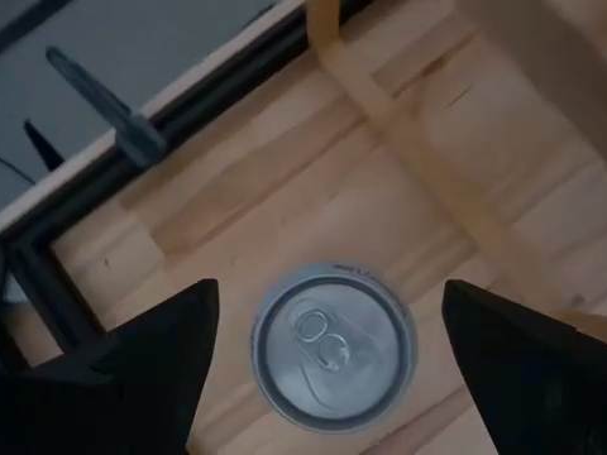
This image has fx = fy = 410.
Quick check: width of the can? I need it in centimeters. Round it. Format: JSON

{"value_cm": 5}

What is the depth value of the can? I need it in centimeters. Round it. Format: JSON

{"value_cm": 13}

